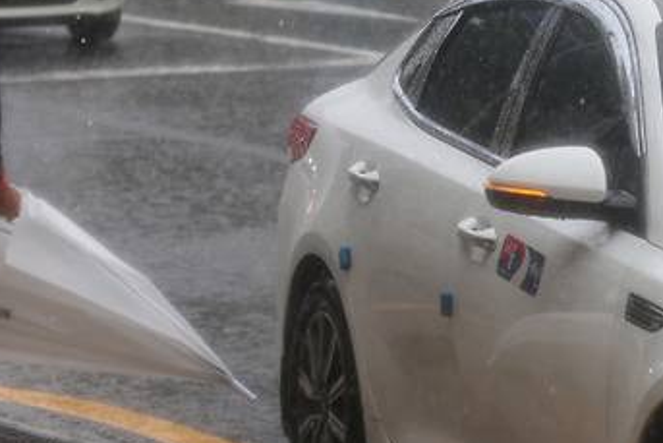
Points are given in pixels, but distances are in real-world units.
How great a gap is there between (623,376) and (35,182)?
8735 millimetres

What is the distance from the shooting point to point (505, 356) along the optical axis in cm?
619

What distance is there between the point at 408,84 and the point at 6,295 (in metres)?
1.24

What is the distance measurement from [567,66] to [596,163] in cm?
78

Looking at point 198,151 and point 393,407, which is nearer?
point 393,407

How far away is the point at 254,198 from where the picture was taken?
44.6ft

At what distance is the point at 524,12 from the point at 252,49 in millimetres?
13375

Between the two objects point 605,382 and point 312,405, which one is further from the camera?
point 312,405

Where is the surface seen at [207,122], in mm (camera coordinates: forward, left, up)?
(16310, 679, 541)

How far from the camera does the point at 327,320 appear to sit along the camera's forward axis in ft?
24.3

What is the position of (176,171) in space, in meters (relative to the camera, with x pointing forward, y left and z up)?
(14.43, 0.75, 0.24)

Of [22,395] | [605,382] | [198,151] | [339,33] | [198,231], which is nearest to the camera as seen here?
[605,382]

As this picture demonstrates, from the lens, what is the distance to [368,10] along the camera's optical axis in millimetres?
23276

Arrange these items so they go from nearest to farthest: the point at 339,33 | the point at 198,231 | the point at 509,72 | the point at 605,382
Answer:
the point at 605,382, the point at 509,72, the point at 198,231, the point at 339,33

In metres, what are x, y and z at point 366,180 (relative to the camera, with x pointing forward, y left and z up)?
(7.16, -0.08, 0.10)

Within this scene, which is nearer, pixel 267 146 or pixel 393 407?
pixel 393 407

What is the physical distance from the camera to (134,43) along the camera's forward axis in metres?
20.7

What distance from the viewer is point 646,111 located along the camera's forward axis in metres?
6.05

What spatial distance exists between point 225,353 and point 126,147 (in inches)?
209

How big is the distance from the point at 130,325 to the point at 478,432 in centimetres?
98

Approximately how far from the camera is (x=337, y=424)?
7.35 meters

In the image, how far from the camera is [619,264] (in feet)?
19.0

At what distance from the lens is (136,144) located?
1543 cm
